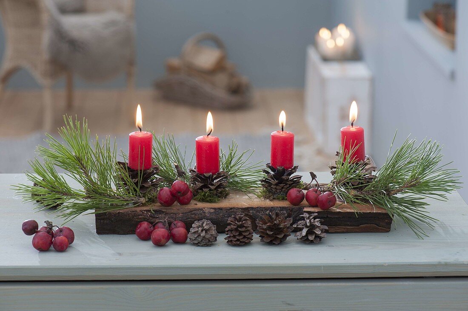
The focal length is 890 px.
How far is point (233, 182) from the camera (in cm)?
156.4
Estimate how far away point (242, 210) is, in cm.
148.3
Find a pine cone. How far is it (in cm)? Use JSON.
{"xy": [144, 177], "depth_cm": 149.8}
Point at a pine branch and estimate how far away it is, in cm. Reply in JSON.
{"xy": [80, 170], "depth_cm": 151.6}
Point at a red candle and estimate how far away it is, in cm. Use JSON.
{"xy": [140, 146], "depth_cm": 147.3}
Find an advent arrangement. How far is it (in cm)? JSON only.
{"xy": [229, 186], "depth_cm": 156.3}
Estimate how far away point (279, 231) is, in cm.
144.5
